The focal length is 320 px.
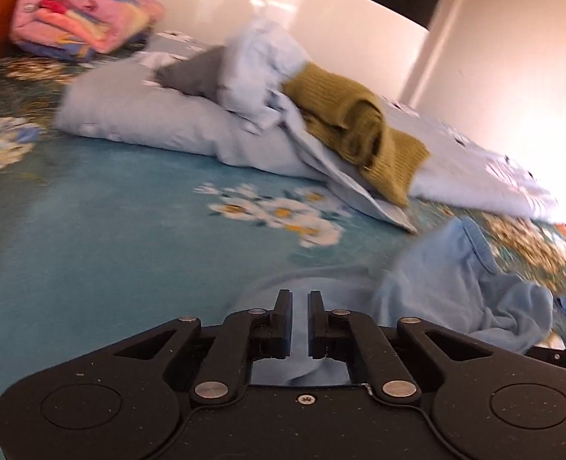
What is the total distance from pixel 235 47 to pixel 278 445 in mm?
466

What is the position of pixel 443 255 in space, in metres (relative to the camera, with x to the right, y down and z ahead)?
(0.196, 0.033, 0.361)

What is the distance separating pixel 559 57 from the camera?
1538mm

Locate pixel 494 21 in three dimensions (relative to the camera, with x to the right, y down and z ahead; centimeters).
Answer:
(203.0, -203.8, 212.0)

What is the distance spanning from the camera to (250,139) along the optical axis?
45.1 centimetres

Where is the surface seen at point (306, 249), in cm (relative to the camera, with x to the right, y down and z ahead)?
(2.6, 2.2, 36.4)

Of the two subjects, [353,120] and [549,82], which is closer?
[353,120]

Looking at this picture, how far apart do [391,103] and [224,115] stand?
1253 millimetres

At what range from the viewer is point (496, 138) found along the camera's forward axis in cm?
228.3

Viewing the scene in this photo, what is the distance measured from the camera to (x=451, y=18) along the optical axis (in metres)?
2.663

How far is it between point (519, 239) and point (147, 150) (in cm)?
78.1

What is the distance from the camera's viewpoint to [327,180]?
49.1 cm

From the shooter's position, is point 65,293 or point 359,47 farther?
point 359,47

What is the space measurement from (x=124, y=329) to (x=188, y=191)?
21.3 cm

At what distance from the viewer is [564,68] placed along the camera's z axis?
4.963ft

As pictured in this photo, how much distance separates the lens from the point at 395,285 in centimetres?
26.3

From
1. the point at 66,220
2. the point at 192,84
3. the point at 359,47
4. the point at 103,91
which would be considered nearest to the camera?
the point at 66,220

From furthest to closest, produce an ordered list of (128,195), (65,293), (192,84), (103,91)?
(192,84)
(103,91)
(128,195)
(65,293)

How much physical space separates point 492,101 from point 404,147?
2613mm

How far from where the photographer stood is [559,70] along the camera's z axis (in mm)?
1569

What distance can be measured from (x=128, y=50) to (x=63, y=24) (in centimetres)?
29.5

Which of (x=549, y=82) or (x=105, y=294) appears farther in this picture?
(x=549, y=82)

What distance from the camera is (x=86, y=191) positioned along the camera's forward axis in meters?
0.318
